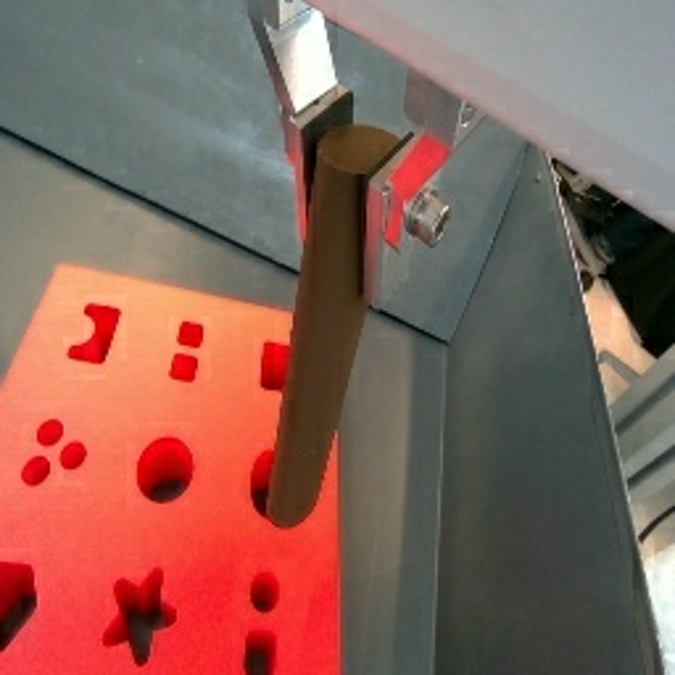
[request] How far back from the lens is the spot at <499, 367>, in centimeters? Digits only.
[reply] 36.4
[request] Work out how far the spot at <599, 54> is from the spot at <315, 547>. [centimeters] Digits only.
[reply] 25.3
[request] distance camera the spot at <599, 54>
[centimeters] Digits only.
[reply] 6.0
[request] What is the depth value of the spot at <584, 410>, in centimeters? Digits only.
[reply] 27.2
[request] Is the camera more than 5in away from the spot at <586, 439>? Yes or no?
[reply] yes
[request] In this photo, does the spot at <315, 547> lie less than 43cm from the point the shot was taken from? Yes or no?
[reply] yes
